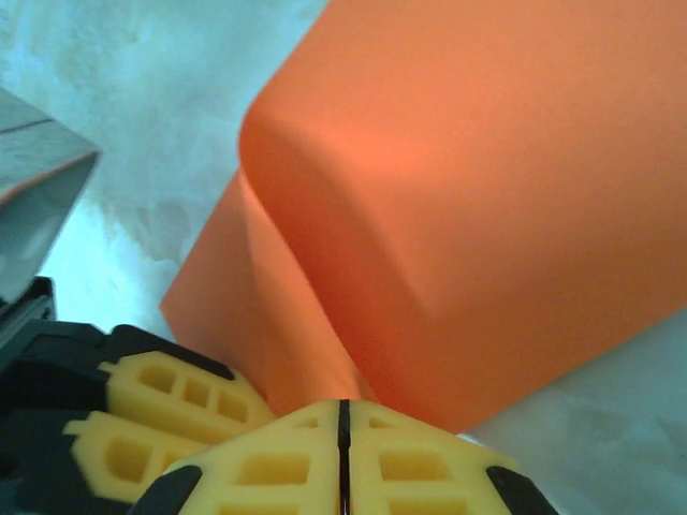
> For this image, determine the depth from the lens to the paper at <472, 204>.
8.9cm
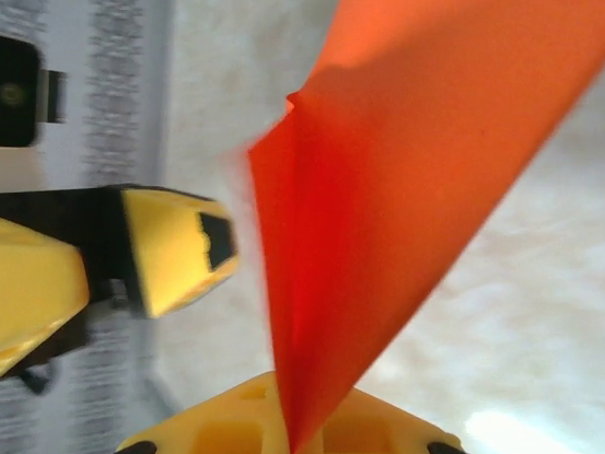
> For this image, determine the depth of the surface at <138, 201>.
17.6cm
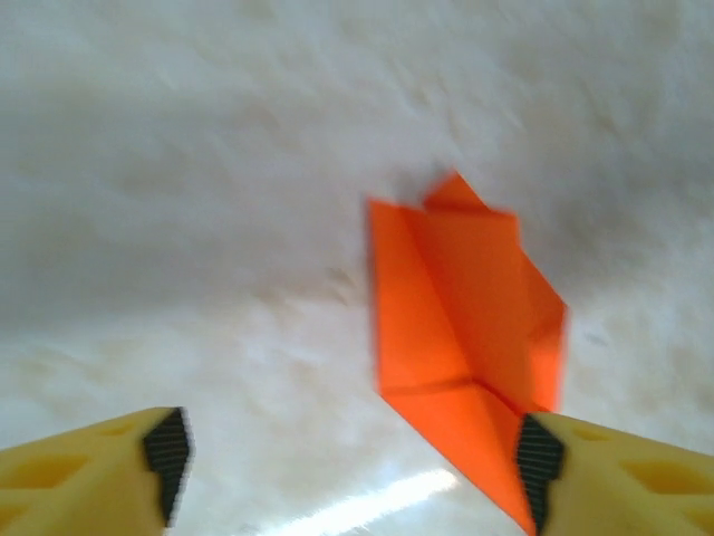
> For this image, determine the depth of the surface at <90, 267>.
18.0cm
